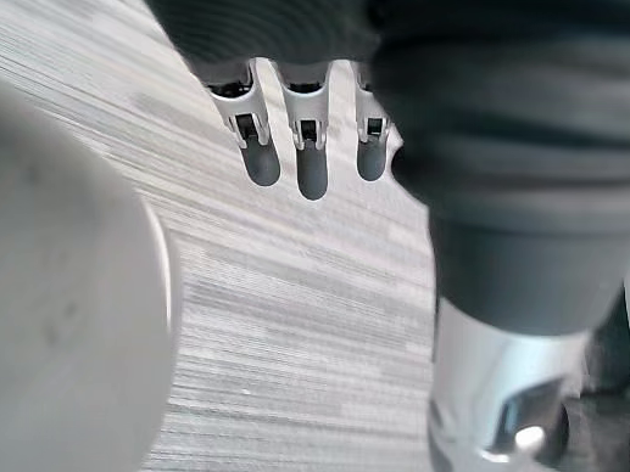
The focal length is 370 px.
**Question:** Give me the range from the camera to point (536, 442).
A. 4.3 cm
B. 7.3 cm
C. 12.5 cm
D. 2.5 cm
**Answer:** C

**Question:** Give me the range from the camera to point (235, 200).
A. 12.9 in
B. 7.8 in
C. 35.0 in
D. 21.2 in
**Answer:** D

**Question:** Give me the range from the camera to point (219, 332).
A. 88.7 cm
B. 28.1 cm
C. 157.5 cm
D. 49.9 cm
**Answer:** D

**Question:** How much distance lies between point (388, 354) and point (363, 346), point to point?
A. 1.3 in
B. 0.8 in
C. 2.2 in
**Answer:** C

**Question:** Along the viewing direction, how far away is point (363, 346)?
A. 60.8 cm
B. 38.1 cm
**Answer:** A

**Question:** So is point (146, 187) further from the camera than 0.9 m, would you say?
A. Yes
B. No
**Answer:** B

